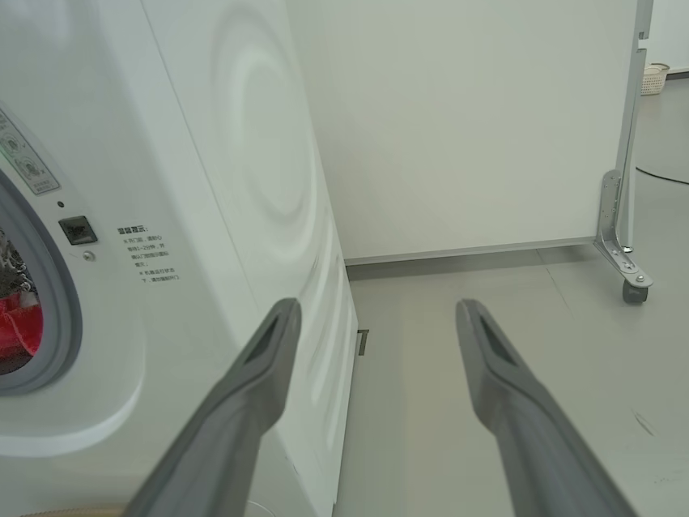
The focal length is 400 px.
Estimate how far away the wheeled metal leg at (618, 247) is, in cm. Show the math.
True size ≈ 26.3 cm
Edges: (601, 188), (635, 303)
Size in the image = sqrt((635 - 601)^2 + (303 - 188)^2) = 120 px
Distance = focal length * true size / size in the image = 400 * 26.3 / 120 = 87.7 cm
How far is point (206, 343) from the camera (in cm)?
33.0
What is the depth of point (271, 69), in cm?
48.5
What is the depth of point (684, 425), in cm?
59.2
